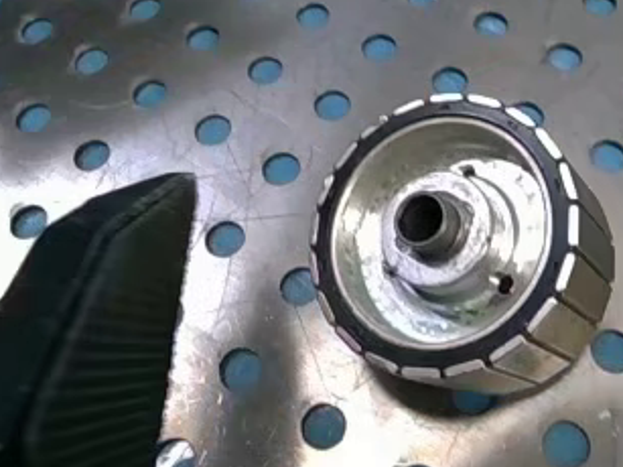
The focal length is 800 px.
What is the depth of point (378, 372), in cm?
11.7
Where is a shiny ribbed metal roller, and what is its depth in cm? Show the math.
Position in the image: (463, 252)
Endpoints: (317, 212), (611, 271)
Size in pixels = sqrt((611 - 317)^2 + (271 - 212)^2) = 300 px
Physical size: about 4.1 cm
Distance from the camera = focal length * physical size / size in pixels = 800 * 4.1 / 300 = 10.9 cm
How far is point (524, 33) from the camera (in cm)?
15.0
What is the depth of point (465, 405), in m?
0.11
